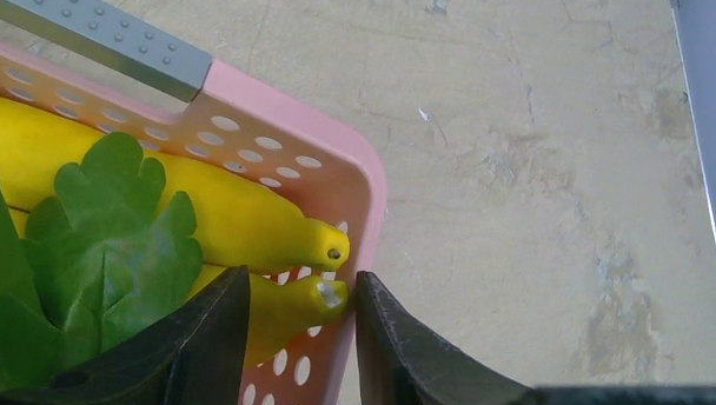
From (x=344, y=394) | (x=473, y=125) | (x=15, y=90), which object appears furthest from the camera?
(x=473, y=125)

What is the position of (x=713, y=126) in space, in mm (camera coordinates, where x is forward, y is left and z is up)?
(488, -329, 71)

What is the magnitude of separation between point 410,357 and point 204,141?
0.109 metres

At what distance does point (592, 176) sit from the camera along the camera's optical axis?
1.173ft

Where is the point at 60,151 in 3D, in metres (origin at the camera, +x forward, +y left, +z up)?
(0.158, 0.096, 0.017)

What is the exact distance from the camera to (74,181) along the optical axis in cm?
15.5

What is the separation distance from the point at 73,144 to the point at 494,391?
0.150m

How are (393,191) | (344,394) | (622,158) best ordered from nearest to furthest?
(344,394) → (393,191) → (622,158)

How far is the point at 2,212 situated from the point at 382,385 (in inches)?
3.98

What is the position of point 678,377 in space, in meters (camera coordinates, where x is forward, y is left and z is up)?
(0.384, -0.233, -0.127)

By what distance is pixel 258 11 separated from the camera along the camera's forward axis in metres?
0.239

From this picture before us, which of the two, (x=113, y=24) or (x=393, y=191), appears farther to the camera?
(x=393, y=191)

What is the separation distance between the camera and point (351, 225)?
0.162 meters

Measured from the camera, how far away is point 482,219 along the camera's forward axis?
29.9 cm

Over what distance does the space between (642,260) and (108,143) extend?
0.363m

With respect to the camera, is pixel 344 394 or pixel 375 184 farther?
pixel 344 394

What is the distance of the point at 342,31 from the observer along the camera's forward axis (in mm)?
263

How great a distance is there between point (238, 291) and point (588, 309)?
0.283 metres

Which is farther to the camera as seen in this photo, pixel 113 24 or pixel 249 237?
pixel 249 237

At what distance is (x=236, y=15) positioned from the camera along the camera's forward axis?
0.233 m

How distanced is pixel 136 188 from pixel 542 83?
277mm

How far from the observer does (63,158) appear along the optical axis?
0.158 metres

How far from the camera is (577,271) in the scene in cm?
33.8
